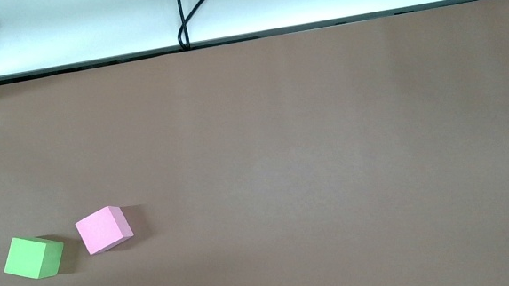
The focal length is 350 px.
the lilac-pink block near <103, 230> width across: 7.7cm
